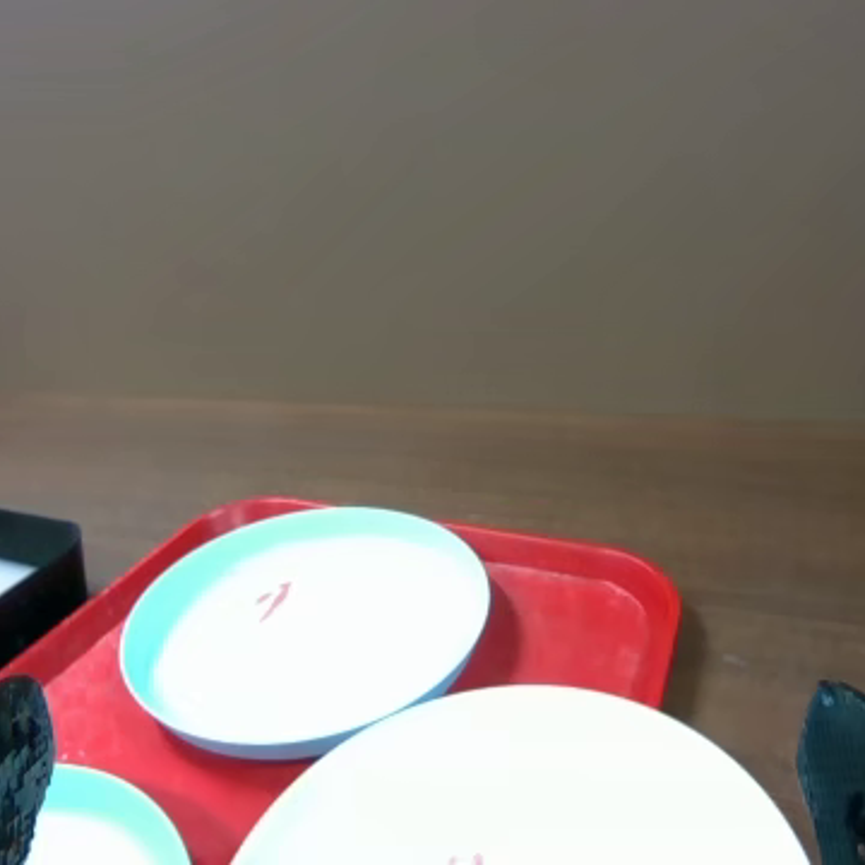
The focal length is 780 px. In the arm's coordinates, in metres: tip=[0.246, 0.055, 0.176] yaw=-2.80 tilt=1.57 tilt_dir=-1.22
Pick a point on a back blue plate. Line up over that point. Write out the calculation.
Back blue plate: pixel (303, 628)
Where the gripper would land: below the picture
Gap right in the picture ≈ -0.082 m
Gap up in the picture ≈ 0.252 m
Picture right, in the arm's axes = (cos(yaw), sin(yaw)) = (cos(-2.80), sin(-2.80)) = (-0.942, -0.335)
Picture up, in the arm's axes = (-sin(yaw), cos(yaw)) = (0.335, -0.942)
Move = gap right × picture right + gap up × picture up = -0.082 × (-0.942, -0.335) + 0.252 × (0.335, -0.942) = (0.162, -0.210) m
Target = tip + move = (0.246, 0.055) + (0.162, -0.210) = (0.408, -0.155) m
Length of the move = √(0.162² + (-0.210)²) = 0.265 m
Lined up to begin with (within 0.02 m)? 0.265 ≥ 0.02, so no
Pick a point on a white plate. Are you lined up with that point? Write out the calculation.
White plate: pixel (553, 782)
Where the gripper would land: below the picture
Gap right in the picture ≈ 0.031 m
Gap up in the picture ≈ 0.134 m
Picture right, in the arm's axes = (cos(yaw), sin(yaw)) = (cos(-2.80), sin(-2.80)) = (-0.942, -0.335)
Picture up, in the arm's axes = (-sin(yaw), cos(yaw)) = (0.335, -0.942)
Move = gap right × picture right + gap up × picture up = 0.031 × (-0.942, -0.335) + 0.134 × (0.335, -0.942) = (0.016, -0.137) m
Target = tip + move = (0.246, 0.055) + (0.016, -0.137) = (0.262, -0.082) m
Length of the move = √(0.016² + (-0.137)²) = 0.138 m
Lined up (within 0.02 m)? 0.138 ≥ 0.02, so no
